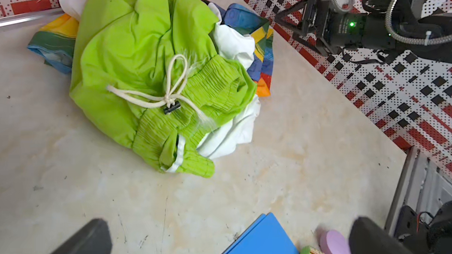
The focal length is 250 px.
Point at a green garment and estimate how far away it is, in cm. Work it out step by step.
Pixel: (140, 25)
Edges: (77, 32), (236, 114)
Apparent size = √((236 − 77)² + (114 − 32)²) = 179 px
True size ≈ 25.4 cm
Distance = focal length × true size ÷ apparent size = 250 × 25.4 ÷ 179 = 35.5 cm
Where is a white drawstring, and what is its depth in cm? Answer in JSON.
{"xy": [173, 92], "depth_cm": 34.2}
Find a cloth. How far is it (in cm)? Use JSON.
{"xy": [240, 19], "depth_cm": 57.3}
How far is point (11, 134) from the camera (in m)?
0.352
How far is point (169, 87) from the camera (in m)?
0.339
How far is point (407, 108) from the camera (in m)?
0.665
